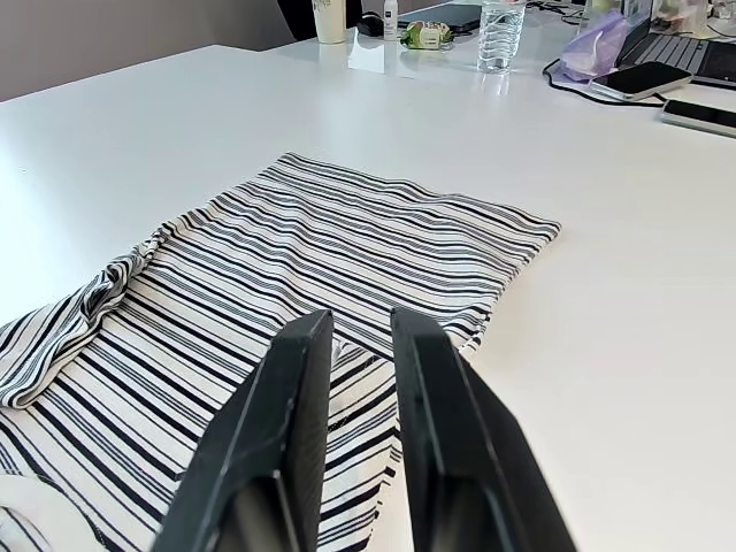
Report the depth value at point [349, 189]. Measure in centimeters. I'd say 37.2 centimeters.
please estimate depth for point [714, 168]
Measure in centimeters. I'd estimate 37.0 centimeters.
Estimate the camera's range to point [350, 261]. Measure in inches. About 11.3 inches.
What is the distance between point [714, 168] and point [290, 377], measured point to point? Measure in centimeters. That's roughly 51.7 centimeters.
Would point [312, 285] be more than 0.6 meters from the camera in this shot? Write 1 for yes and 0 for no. 0
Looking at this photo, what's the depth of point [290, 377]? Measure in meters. Somewhere near 0.066 meters.
